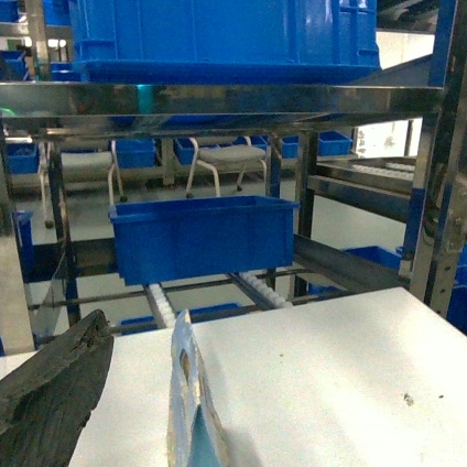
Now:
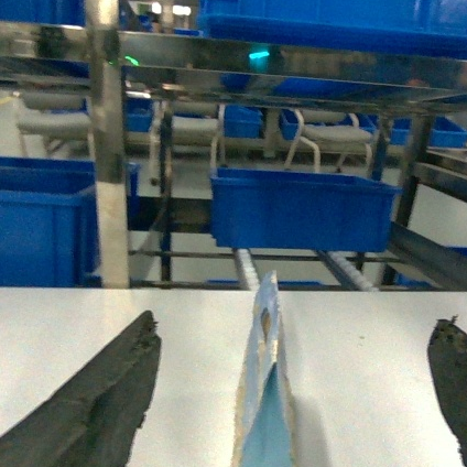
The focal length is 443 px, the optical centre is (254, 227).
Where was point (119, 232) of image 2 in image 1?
[16, 293]
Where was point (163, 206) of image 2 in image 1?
[62, 252]
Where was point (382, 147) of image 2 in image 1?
[276, 163]
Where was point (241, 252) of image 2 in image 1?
[153, 288]
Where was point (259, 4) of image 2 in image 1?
[136, 48]
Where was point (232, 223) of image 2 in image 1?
[139, 259]
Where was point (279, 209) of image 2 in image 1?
[185, 239]
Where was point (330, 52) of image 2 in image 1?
[212, 88]
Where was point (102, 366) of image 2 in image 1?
on the gripper
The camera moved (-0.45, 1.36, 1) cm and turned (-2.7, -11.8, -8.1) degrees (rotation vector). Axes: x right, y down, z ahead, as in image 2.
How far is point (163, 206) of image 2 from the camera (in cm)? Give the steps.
In image 1: (62, 252)
Lens distortion: small
With the camera's turn undone = (62, 252) rotated by (2.7, 11.8, 8.1) degrees = (163, 211)
Disparity in y = 211 - 206 = 5 px, too small to triangulate
Estimated depth ~ 129.4 cm
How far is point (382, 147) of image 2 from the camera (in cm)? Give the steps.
In image 1: (276, 163)
Lens distortion: small
With the camera's turn undone = (276, 163) rotated by (2.7, 11.8, 8.1) degrees = (381, 149)
Disparity in y = 149 - 147 = 2 px, too small to triangulate
Estimated depth ~ 134.3 cm
